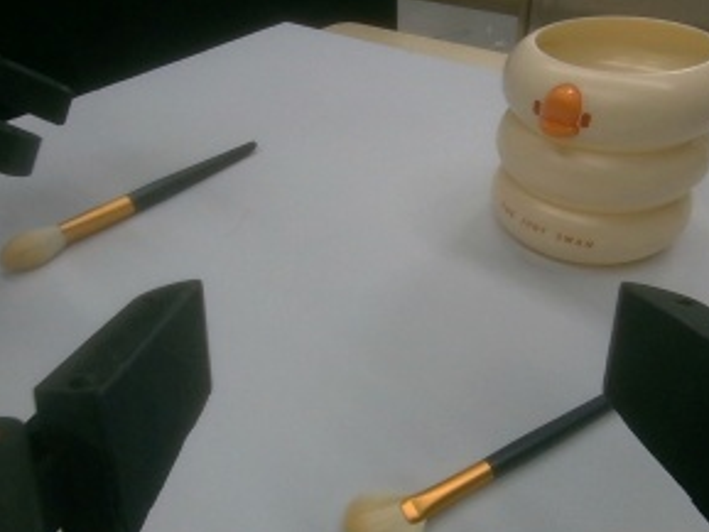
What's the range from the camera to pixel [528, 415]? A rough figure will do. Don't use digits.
Twenty-one centimetres.
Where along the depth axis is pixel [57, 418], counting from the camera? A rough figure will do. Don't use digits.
Six centimetres.
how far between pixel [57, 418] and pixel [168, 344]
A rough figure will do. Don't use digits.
Two centimetres.
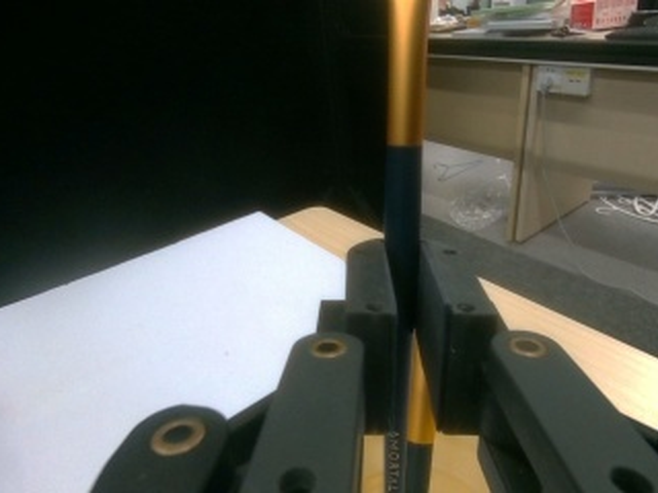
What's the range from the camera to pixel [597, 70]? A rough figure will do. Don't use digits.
One hundred twenty-one centimetres.
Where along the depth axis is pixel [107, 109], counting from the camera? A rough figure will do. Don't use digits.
Eighty-seven centimetres.
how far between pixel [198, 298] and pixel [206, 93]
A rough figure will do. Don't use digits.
Seventy centimetres.
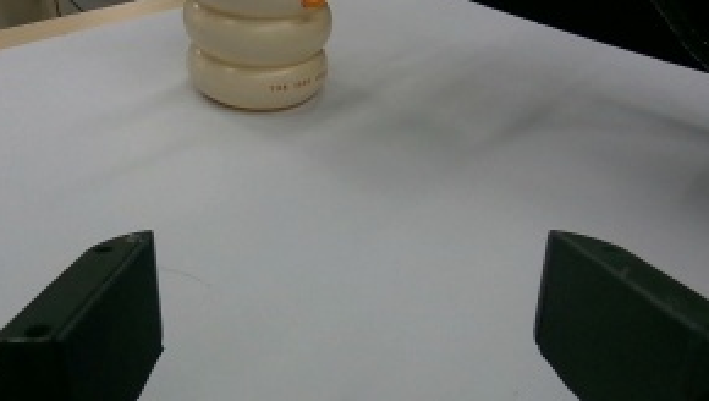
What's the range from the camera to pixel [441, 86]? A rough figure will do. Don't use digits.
Forty-four centimetres.
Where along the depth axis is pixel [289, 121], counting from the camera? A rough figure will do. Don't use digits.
Thirty-seven centimetres.
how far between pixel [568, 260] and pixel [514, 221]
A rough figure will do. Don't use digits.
Twenty-two centimetres.
